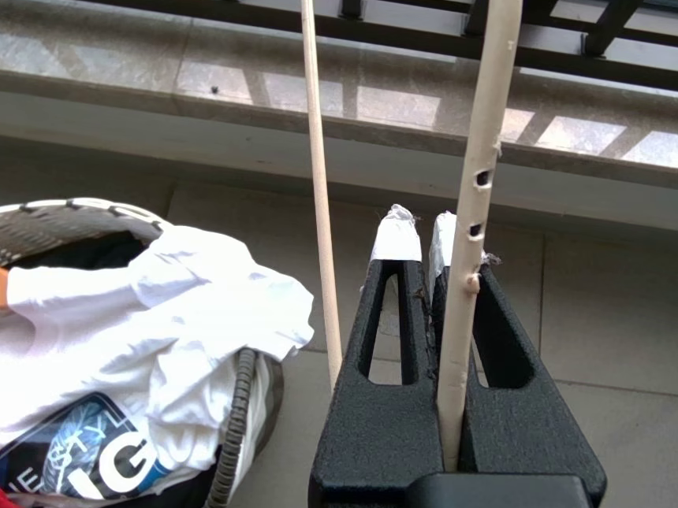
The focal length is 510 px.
Input: camera to the spot at <47, 88> distance pls
Give it in inches.
Output: Roughly 22.7 in
Input: Give me the range from the camera to the spot at <124, 179>. Give it in inches.
Output: Roughly 32.1 in
Input: Is it more than 29 in from the camera to the spot at <162, 83>?
Output: No
Input: The spot at <231, 252> — depth, in inches?
Output: Roughly 16.6 in
Input: i need the depth for the spot at <353, 244>
Give it in inches.
Output: Roughly 30.9 in
Input: I'd like the distance from the camera to the spot at <381, 157>. Give it in inches.
Output: Roughly 24.4 in
